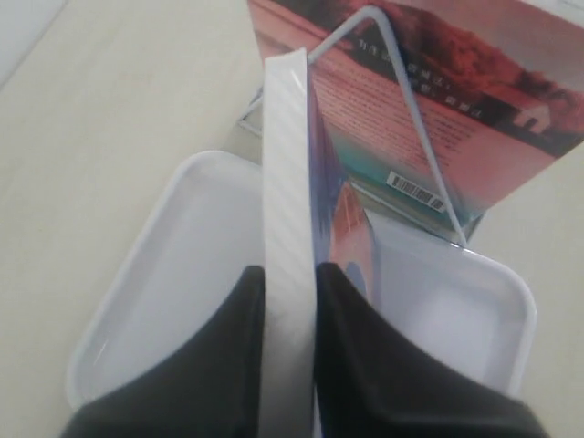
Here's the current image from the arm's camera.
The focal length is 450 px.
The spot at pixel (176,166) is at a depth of 337mm.
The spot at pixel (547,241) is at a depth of 302mm.
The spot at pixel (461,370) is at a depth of 282mm.
